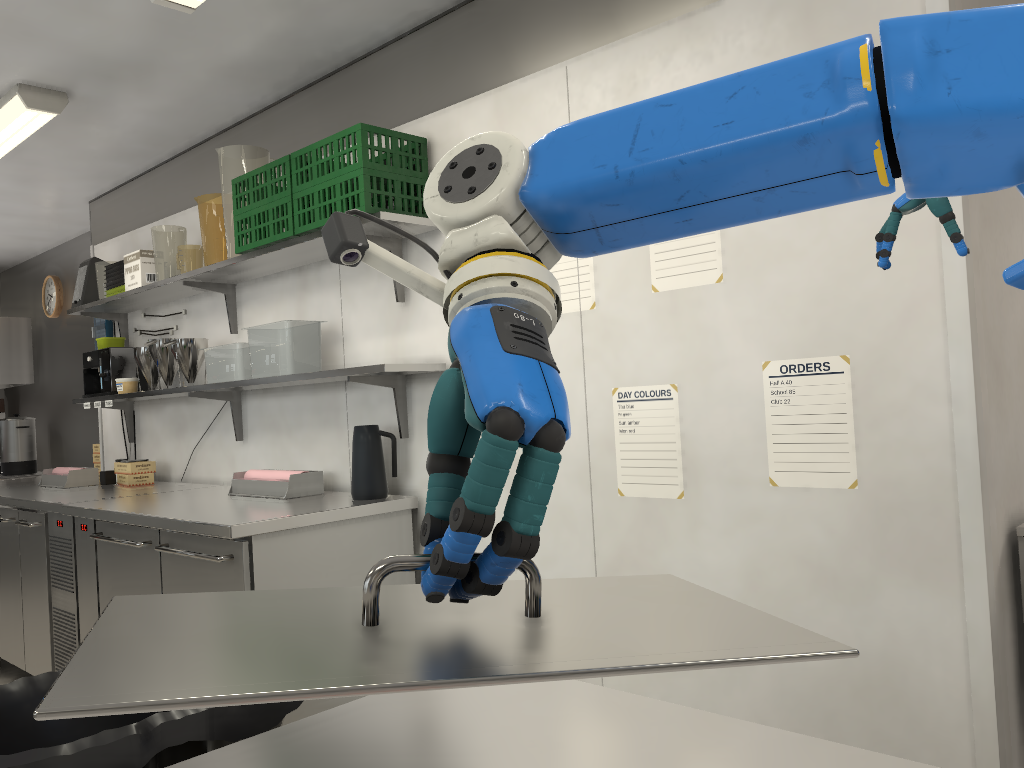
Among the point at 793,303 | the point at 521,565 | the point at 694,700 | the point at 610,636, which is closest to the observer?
the point at 610,636

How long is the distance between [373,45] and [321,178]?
0.57m

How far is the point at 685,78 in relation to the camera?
2.17 meters

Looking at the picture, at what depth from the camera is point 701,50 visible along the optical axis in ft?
7.01

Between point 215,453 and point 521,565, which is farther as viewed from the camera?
point 215,453

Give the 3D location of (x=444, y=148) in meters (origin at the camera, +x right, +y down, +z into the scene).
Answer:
(-0.221, -0.771, 2.804)

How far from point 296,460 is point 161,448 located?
49.08 inches

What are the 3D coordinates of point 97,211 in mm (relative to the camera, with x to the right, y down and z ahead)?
(-2329, -969, 4814)

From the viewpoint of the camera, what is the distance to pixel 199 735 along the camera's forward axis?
0.94 metres

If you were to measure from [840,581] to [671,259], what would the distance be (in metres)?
0.88

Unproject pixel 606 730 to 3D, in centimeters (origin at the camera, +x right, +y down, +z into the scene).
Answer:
(9.3, 34.2, 84.7)

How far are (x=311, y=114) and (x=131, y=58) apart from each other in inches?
25.55

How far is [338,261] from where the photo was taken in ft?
1.54

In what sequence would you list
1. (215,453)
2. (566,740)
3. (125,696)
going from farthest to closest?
(215,453) → (566,740) → (125,696)

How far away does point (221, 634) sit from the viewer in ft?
1.24

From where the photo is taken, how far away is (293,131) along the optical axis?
3414 millimetres

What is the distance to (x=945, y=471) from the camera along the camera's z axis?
1768 mm

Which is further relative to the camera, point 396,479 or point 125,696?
point 396,479

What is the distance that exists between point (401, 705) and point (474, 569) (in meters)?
0.62

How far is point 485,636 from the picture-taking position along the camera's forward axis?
38.4 cm

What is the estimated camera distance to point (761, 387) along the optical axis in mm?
2048

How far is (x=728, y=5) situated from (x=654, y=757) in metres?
1.85
